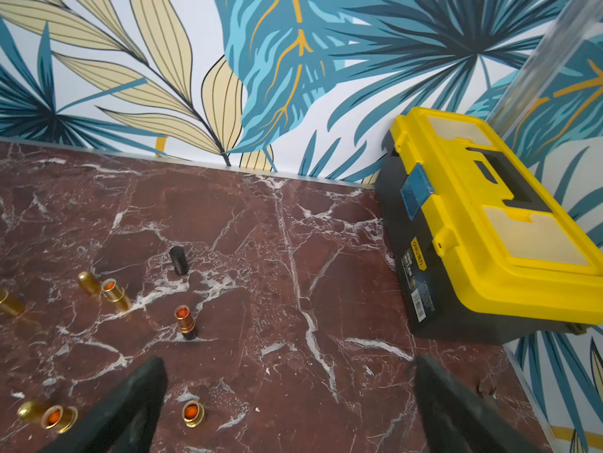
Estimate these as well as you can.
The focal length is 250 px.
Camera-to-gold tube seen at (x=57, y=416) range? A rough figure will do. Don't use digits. Twenty-three centimetres.
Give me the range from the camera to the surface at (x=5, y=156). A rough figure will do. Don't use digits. Forty-seven centimetres.
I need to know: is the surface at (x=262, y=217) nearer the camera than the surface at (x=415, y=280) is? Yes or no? No.
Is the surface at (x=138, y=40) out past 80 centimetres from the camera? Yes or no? No.
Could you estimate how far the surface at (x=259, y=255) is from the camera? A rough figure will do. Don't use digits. Forty-four centimetres.
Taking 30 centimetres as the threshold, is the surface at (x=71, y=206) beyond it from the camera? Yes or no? Yes.
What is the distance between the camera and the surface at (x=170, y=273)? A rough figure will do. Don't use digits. Thirty-nine centimetres.
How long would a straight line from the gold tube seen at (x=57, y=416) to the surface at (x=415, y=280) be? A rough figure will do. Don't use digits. Forty-five centimetres.
